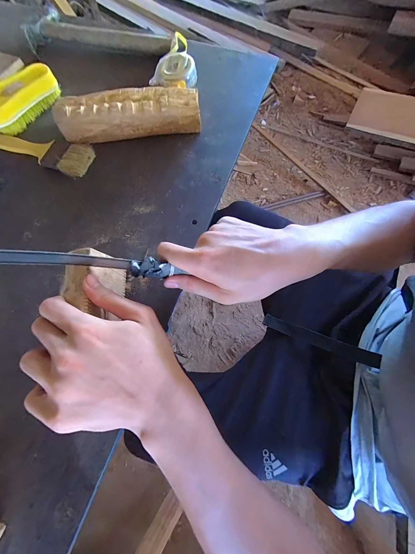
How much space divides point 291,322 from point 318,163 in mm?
1227

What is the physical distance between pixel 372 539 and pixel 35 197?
1.304 meters

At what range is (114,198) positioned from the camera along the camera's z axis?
31.2 cm

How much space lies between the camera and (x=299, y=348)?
419mm

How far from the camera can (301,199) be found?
3.893ft

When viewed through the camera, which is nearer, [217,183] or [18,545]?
[18,545]

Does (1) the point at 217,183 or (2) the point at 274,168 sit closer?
(1) the point at 217,183

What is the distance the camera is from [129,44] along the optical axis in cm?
39.1

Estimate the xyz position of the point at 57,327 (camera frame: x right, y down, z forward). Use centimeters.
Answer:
(-12.1, 4.1, 18.0)

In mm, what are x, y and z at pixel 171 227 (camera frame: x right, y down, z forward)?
(-48, -66, 294)

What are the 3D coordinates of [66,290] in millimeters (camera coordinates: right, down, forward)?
(-132, 13, 210)

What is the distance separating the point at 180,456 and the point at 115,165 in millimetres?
363

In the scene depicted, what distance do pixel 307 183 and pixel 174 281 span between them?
1276 millimetres

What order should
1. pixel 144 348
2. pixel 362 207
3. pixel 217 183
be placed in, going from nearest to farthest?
pixel 144 348, pixel 217 183, pixel 362 207

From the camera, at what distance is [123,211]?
0.304 meters

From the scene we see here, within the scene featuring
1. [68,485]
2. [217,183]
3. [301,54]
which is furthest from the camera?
[301,54]

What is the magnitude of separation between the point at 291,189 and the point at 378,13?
1.300 meters

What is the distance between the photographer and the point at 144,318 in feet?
0.650

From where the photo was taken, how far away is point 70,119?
30.6 centimetres

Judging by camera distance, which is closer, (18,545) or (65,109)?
(18,545)

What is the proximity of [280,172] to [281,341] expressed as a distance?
1.142m

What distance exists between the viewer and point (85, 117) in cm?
30.7

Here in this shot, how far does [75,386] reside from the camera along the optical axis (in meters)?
0.159
